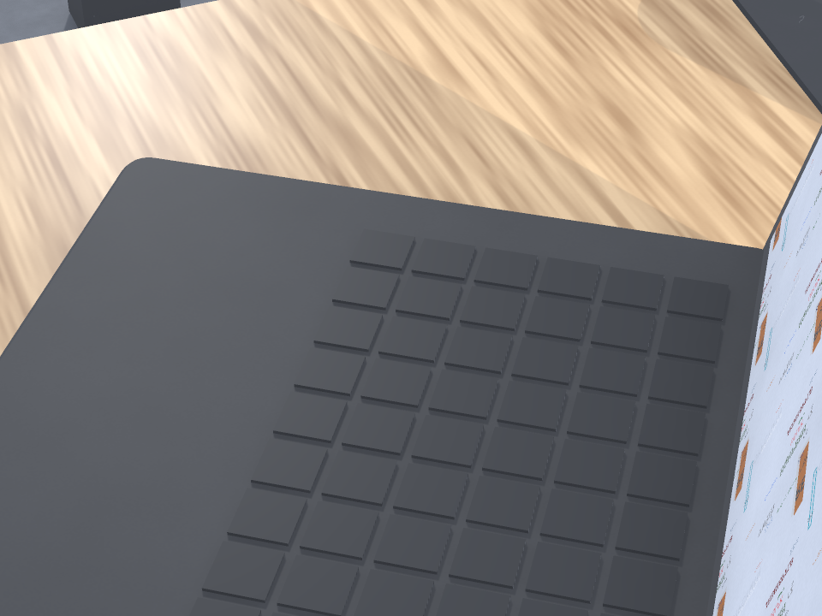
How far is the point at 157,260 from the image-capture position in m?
0.527

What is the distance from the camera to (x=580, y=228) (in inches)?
21.25

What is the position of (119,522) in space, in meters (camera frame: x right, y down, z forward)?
(-0.074, 0.054, 0.444)

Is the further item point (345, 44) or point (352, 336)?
point (345, 44)

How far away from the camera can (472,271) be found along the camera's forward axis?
1.716 feet

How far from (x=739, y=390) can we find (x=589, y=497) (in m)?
0.061

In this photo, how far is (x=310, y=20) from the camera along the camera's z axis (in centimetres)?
65.9

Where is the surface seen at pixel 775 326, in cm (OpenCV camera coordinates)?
(9.5, 0.5, 46.1)

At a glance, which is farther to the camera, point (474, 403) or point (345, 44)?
point (345, 44)

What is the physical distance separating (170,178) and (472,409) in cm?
14.3

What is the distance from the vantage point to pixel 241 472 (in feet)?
1.502

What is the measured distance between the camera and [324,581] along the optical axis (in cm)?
42.8

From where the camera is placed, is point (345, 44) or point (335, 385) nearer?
point (335, 385)

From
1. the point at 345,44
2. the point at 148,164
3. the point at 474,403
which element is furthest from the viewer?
the point at 345,44

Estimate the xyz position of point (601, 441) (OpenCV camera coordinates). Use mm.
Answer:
(51, 35, 467)

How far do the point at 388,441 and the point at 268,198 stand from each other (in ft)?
0.383

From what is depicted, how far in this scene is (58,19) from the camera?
229.6cm

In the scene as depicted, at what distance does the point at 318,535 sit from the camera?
17.31 inches

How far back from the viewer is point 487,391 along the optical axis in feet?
1.577

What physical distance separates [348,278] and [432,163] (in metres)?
0.083

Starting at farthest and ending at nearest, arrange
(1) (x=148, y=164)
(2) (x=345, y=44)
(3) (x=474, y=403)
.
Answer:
(2) (x=345, y=44)
(1) (x=148, y=164)
(3) (x=474, y=403)

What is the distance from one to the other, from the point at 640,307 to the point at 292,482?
0.121 m

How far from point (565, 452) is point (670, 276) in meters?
0.084
